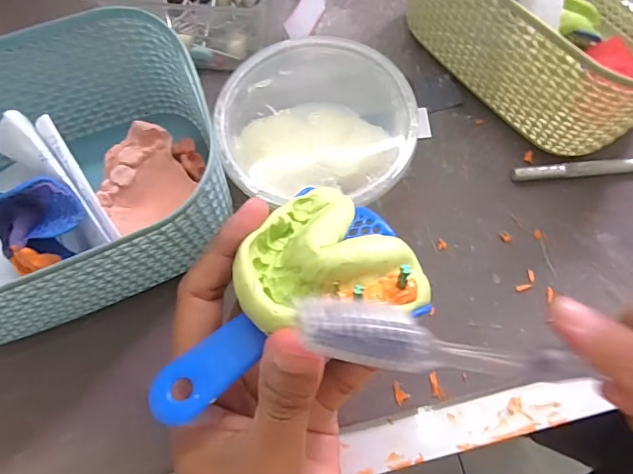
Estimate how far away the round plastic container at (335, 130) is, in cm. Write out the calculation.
Endpoints: (214, 121), (428, 121)
True span ≈ 11.9 cm
Span in pixels = 428 - 214 = 214 px
Focal length ≈ 480 px
Depth = focal length × true span / span in pixels = 480 × 11.9 / 214 = 26.7 cm
